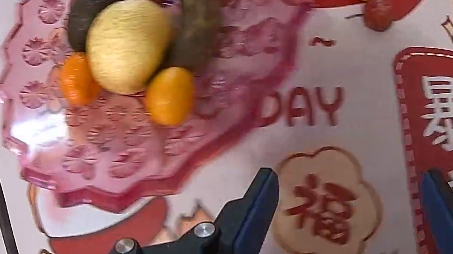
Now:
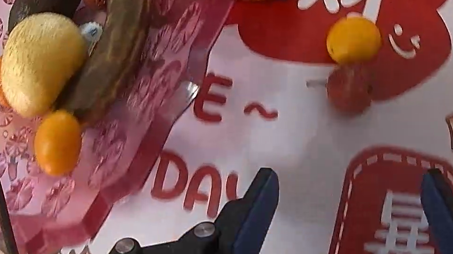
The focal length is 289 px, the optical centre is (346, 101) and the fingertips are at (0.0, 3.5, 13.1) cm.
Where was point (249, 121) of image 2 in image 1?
[316, 50]
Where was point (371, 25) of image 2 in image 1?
out of view
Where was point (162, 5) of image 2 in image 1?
out of view
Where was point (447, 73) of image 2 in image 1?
out of view
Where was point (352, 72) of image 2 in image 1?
[378, 0]
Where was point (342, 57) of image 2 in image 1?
out of view
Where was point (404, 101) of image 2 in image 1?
[411, 18]
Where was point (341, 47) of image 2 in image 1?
out of view
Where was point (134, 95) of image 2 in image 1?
[228, 50]
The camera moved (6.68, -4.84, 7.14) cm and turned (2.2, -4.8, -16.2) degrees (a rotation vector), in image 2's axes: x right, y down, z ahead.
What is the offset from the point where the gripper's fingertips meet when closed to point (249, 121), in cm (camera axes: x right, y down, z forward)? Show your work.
Match in image 1: (316, 50)
Lens distortion: small
With the camera's turn undone = (316, 50) rotated by (-2.2, 4.8, 16.2) degrees = (354, 58)
Shift in x = 354 − 249 = 105 px
Pixels from centre = 354 − 346 = 8 px
Depth = (focal length × move right − pixels from centre × move ahead) / shift = (289 × 6.68 − 8 × 7.14) / 105 = (1930.52 − 57.12) / 105 = 1873.4 / 105 = 17.8 cm
Right of the camera ≈ -6.2 cm
Down from the camera ≈ 1.2 cm
Offset = (right, down, depth) − fingertips = (-6.2, 1.2, 17.8) − (0.0, 3.5, 13.1) = (-6.2, -2.3, 4.7) cm
Would closing now pinch that exact spot? no
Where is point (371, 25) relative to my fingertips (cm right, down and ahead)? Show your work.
Match in image 1: out of view, so can't triangulate
Depth ≈ 18.1 cm
Right of the camera ≈ 1.7 cm
Down from the camera ≈ -4.9 cm
Offset = (right, down, depth) − fingertips = (1.7, -4.9, 18.1) − (0.0, 3.5, 13.1) = (1.7, -8.4, 5.0) cm
Would closing now pinch that exact spot? no
